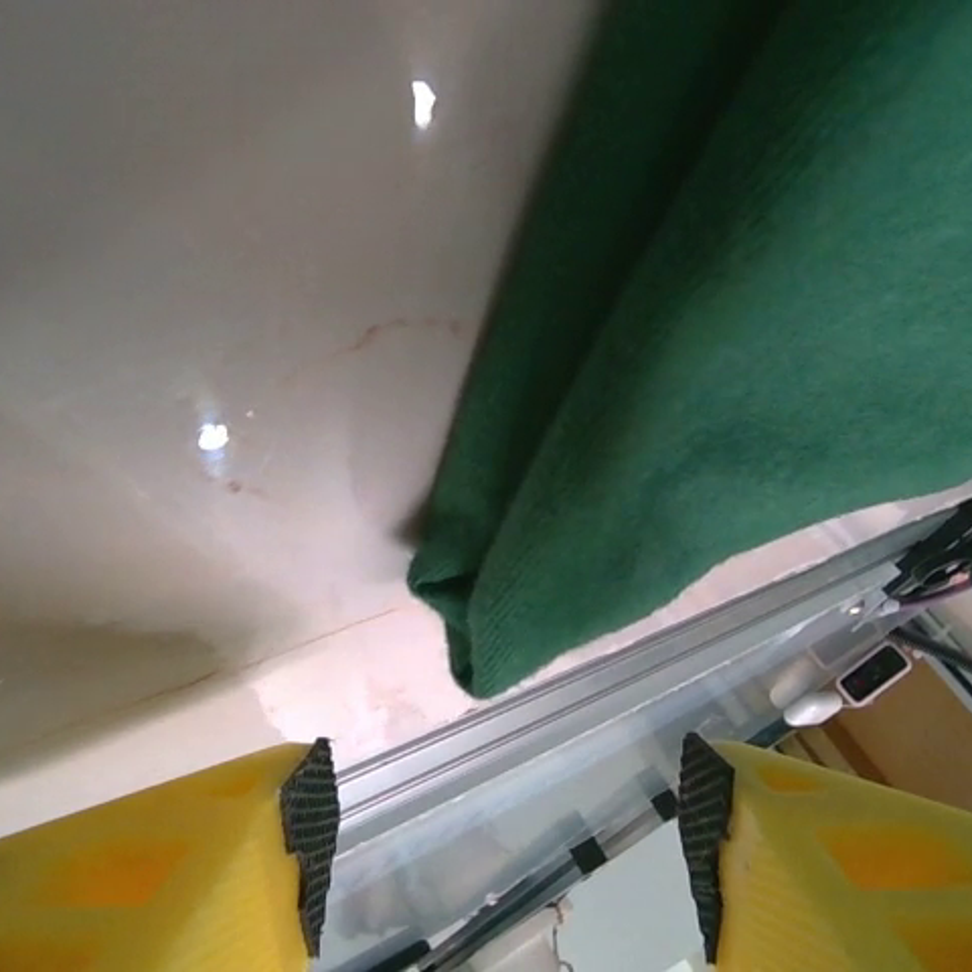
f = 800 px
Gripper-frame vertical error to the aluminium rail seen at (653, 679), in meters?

Shift 0.095 meters down.

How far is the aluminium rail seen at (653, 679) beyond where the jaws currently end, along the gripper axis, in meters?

It's 0.135 meters.

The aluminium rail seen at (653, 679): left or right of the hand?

Right, I think.

